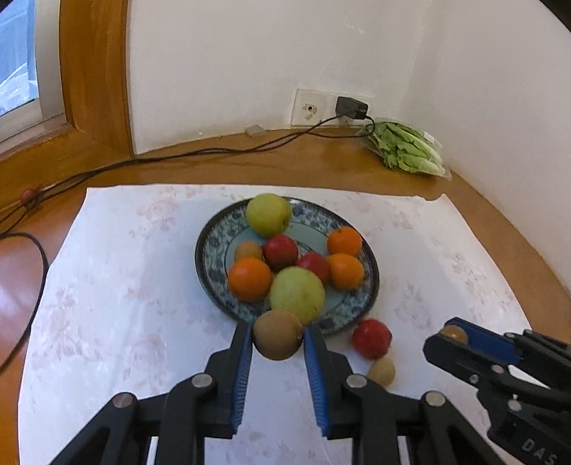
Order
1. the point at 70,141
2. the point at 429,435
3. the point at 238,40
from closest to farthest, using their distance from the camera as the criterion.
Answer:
the point at 429,435
the point at 70,141
the point at 238,40

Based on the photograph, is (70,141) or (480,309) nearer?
(480,309)

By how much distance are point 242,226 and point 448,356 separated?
22.4cm

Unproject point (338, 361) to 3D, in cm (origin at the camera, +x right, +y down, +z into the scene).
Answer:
(2.0, 4.7, 8.8)

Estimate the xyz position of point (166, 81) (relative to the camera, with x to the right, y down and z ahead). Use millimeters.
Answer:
(-185, -248, 344)

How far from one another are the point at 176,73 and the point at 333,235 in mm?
353

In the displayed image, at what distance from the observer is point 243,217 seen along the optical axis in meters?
0.283

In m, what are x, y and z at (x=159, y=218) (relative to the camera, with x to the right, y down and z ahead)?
(-0.141, -0.018, 0.273)

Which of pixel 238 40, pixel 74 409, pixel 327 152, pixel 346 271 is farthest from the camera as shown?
pixel 327 152

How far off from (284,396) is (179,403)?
0.128m

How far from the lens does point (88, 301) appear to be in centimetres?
18.0

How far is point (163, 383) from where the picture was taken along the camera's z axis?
0.494 feet

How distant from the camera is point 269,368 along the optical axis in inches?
7.01

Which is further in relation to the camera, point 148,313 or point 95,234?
point 95,234

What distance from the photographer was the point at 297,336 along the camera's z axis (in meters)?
0.113

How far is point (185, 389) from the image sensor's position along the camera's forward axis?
0.067 meters

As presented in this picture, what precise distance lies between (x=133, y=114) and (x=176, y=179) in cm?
14.4

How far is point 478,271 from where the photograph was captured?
312 mm

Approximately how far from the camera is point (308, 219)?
11.93 inches

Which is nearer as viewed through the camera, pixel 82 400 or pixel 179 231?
pixel 82 400

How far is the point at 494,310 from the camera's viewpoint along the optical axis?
0.861 ft

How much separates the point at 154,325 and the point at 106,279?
72 millimetres

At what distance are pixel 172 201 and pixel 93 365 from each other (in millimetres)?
208
